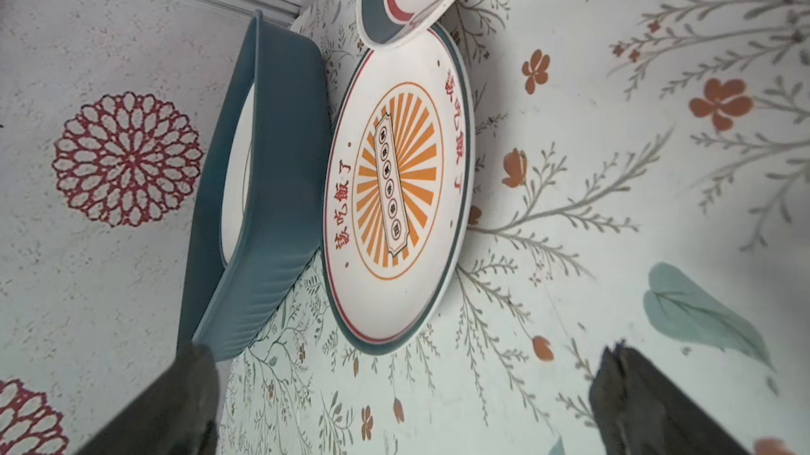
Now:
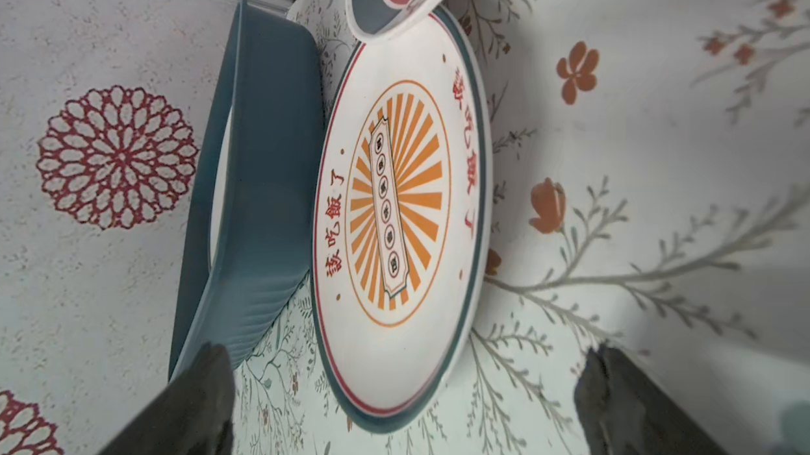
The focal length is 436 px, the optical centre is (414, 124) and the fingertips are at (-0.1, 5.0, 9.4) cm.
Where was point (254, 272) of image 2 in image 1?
[272, 248]
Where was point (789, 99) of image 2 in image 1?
[657, 82]
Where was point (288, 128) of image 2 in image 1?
[299, 127]
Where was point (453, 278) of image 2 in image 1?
[444, 228]
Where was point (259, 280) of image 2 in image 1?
[275, 256]
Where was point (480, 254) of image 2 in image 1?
[465, 207]
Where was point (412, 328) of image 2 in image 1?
[411, 275]
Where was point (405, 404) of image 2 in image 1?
[404, 329]
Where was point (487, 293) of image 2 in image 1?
[470, 238]
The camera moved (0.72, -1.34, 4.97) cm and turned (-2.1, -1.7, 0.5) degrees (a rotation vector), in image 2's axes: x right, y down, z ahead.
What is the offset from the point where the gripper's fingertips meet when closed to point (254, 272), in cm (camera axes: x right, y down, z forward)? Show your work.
In image 1: (272, 248)
Lens distortion: small
Corrected for the turn = (272, 248) rotated by (2.1, 1.7, -0.5) degrees = (288, 231)
Parallax in y = 231 − 272 = -41 px
Pixels from centre = 231 − 124 = 107 px
Depth = (focal length × move down − pixels from centre × move ahead) ÷ parallax = (436 × (-1.34) − 107 × 4.97) ÷ (-41) = (-584.24 − 531.79) ÷ (-41) = -1116.03 ÷ (-41) = 27.2 cm
Right of the camera ≈ -10.0 cm
Down from the camera ≈ 8.7 cm
Offset = (right, down, depth) − fingertips = (-10.0, 8.7, 27.2) − (-0.1, 5.0, 9.4) = (-9.9, 3.7, 17.8) cm
Would the fingertips close on that exact spot? no
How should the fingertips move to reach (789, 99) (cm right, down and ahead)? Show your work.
In image 1: (657, 82)
Lens distortion: small
Corrected for the turn = (657, 82) rotated by (2.1, 1.7, -0.5) degrees = (675, 63)
Parallax in x = 675 − 789 = -114 px
Pixels from centre = 675 − 414 = 261 px
Depth = (focal length × move right − pixels from centre × move ahead) ÷ parallax = (436 × 0.72 − 261 × 4.97) ÷ (-114) = (313.92 − 1297.17) ÷ (-114) = -983.25 ÷ (-114) = 8.6 cm
Right of the camera = (x − centre x) × depth ÷ focal length = (789 − 414) × 8.6 ÷ 436 = 7.4 cm
Down from the camera = (y − centre y) × depth ÷ focal length = (99 − 124) × 8.6 ÷ 436 = -0.5 cm
Offset = (right, down, depth) − fingertips = (7.4, -0.5, 8.6) − (-0.1, 5.0, 9.4) = (7.5, -5.5, -0.8) cm
Would the fingertips close on that exact spot? no
